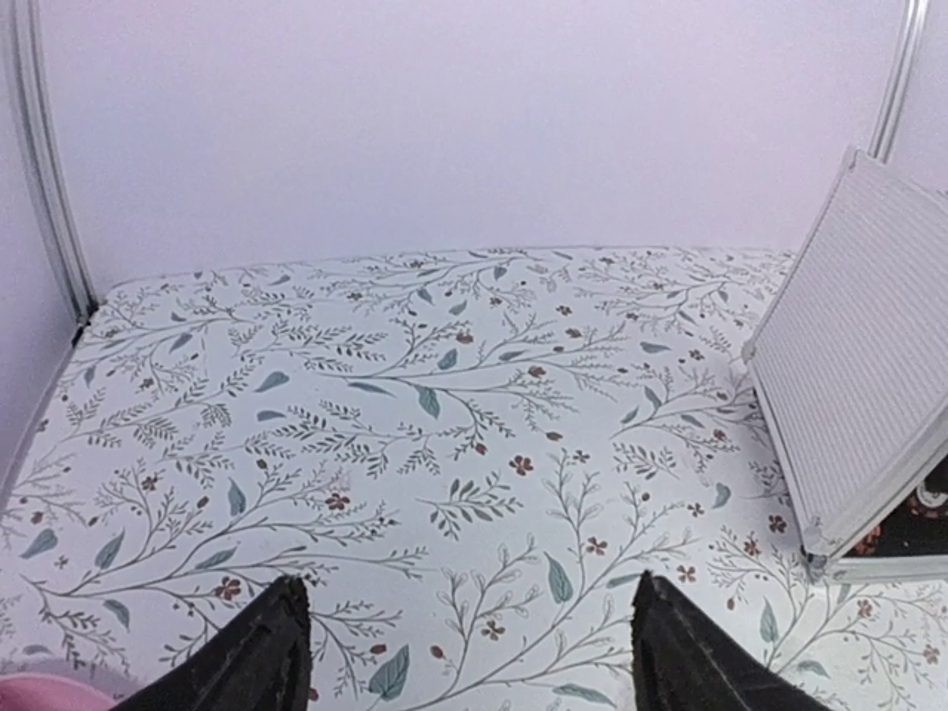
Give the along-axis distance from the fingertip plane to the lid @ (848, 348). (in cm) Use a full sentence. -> Counting only the direction the gripper points, the lid @ (848, 348) is ahead of the jaw tips by 17.4 centimeters.
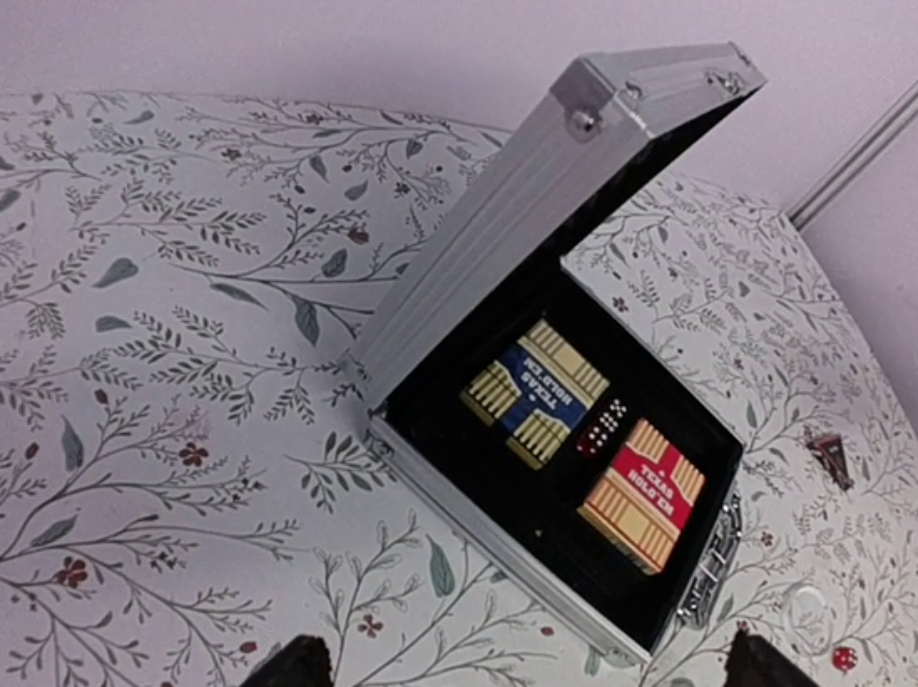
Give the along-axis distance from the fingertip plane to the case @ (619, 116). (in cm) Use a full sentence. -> Counting only the direction the gripper points, the case @ (619, 116) is ahead of the jaw tips by 9.7 centimeters.
